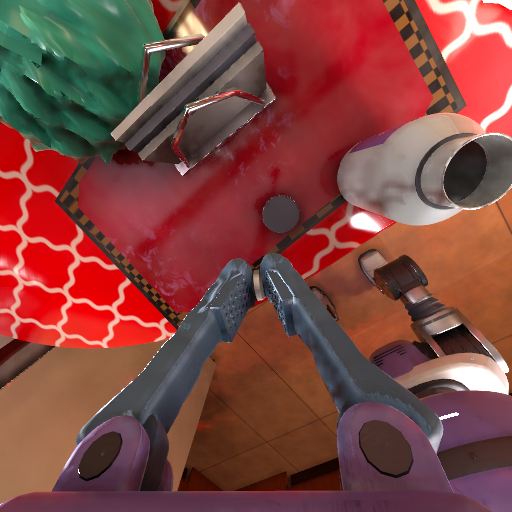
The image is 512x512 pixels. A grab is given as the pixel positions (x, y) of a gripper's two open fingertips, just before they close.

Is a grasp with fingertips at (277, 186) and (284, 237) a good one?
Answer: Yes

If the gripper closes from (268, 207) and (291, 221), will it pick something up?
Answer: No

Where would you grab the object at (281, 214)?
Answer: [[254, 216], [305, 210]]

